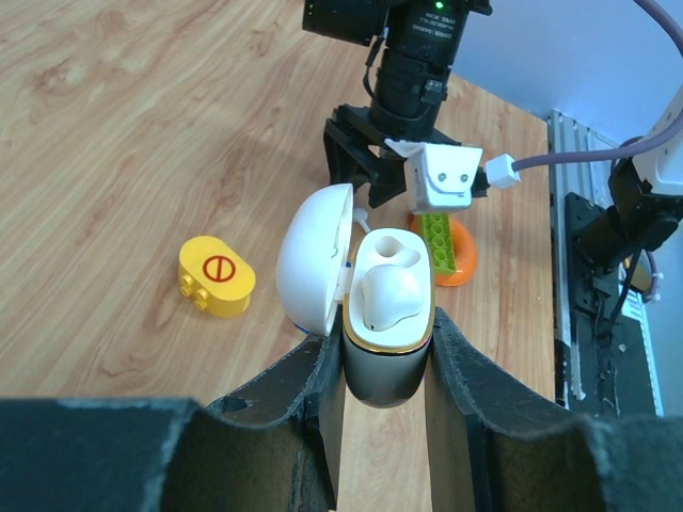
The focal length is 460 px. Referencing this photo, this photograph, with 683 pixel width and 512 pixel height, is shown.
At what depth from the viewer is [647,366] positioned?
19.26 inches

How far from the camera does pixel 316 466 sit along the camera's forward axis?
80 mm

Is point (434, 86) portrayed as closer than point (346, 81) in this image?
Yes

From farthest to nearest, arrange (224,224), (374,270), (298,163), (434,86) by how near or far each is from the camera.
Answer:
(298,163) > (224,224) > (434,86) > (374,270)

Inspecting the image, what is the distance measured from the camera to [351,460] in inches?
13.65

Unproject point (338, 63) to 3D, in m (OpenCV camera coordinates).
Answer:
(-0.002, -0.258, 0.622)

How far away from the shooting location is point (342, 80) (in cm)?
60.4

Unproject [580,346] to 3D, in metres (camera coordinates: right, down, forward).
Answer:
(0.263, 0.100, 0.481)

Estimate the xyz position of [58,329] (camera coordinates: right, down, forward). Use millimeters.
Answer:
(-194, 51, 340)

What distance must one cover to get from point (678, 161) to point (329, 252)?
459mm

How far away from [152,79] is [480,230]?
39.0 cm

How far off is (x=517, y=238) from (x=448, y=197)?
269 mm

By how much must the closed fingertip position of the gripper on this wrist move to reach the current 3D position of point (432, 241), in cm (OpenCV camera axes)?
(7.6, -3.3, 30.3)

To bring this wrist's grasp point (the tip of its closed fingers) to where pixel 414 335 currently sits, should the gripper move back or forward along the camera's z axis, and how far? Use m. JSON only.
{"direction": "back", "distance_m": 0.042}

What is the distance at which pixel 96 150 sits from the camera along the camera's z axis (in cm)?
43.0

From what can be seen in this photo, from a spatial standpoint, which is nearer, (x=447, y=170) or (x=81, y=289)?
(x=447, y=170)

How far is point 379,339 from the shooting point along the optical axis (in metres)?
0.105

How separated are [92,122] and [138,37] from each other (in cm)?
14.1

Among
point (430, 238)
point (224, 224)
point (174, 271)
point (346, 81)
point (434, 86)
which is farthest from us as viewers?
point (346, 81)

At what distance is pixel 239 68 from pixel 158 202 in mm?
219

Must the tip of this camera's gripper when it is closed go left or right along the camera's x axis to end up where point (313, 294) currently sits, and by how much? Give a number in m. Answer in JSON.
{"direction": "left", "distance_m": 0.021}

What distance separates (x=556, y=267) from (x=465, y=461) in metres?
0.529

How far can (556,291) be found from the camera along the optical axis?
0.521m

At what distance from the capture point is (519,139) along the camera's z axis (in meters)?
0.669

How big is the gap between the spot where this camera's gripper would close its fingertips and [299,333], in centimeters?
25.2

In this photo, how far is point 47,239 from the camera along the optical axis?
0.372 m

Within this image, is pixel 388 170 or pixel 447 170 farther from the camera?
pixel 388 170
